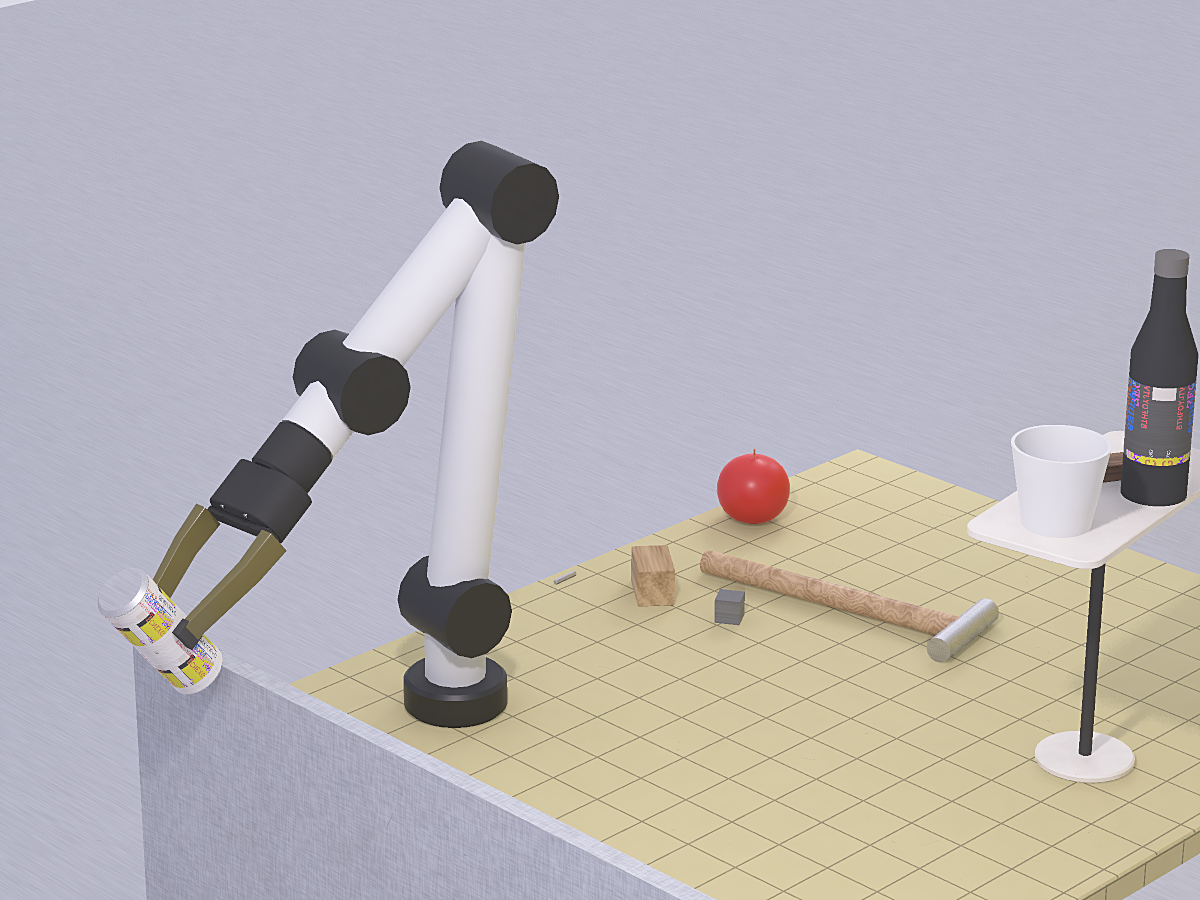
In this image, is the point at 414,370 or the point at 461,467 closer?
the point at 461,467

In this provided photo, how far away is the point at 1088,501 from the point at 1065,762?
0.313 meters

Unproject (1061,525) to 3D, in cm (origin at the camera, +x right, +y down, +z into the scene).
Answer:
(40.8, 6.7, 290.2)

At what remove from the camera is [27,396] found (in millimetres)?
5740

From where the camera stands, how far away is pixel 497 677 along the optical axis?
3184mm

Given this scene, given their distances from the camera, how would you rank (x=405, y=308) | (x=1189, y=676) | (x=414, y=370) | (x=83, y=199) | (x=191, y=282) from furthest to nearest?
(x=83, y=199), (x=191, y=282), (x=414, y=370), (x=1189, y=676), (x=405, y=308)

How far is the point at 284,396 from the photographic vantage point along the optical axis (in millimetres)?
5748

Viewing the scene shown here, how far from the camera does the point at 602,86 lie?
7.502 metres

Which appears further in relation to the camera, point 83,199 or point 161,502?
point 83,199

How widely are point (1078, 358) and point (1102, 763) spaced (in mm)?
2918

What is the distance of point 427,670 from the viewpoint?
317.6cm

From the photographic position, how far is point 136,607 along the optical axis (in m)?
2.904

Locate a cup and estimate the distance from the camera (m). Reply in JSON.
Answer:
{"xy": [1059, 478], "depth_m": 2.876}

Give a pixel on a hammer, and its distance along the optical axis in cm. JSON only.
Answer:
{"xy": [861, 602], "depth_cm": 338.1}

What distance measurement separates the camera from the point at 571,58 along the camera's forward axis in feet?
25.299

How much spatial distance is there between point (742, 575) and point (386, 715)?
0.462m

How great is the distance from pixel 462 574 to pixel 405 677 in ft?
0.442

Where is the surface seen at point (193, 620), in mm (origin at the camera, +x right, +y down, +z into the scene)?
(-364, 153, 2940)

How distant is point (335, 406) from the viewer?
118.65 inches
